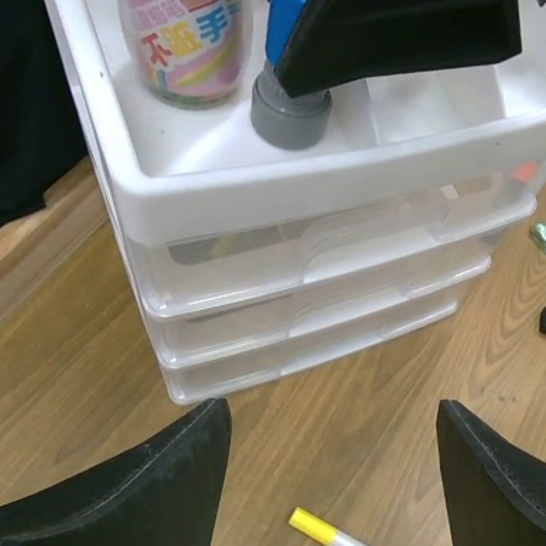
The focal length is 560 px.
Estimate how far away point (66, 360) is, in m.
0.382
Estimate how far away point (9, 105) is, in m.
0.319
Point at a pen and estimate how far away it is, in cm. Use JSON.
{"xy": [305, 522], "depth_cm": 36.3}
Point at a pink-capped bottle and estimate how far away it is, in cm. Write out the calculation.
Pixel: (188, 37)
Edge pixels: (131, 50), (248, 50)
Size in pixels = 248 - 131 = 117 px
True size: about 4.4 cm
Distance = focal length * true size / size in pixels = 560 * 4.4 / 117 = 21.1 cm
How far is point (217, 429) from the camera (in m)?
0.136
